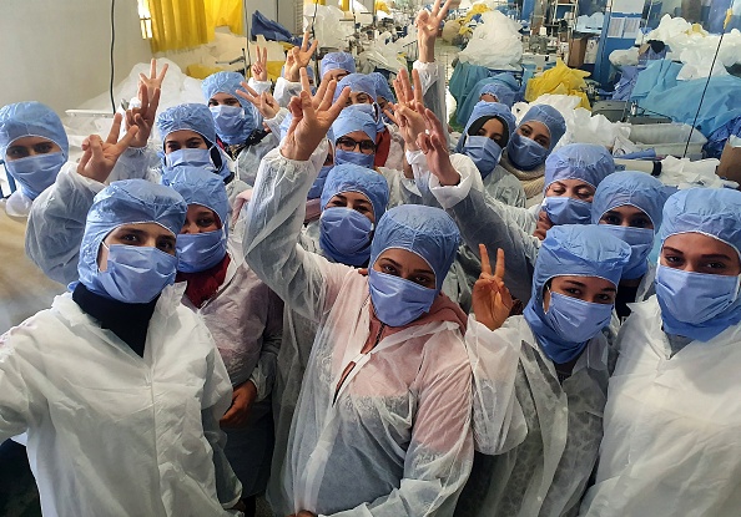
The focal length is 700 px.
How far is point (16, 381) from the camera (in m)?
1.170
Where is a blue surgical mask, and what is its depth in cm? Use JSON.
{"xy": [136, 273], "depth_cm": 125.6}
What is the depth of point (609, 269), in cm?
135.5
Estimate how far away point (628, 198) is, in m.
1.692
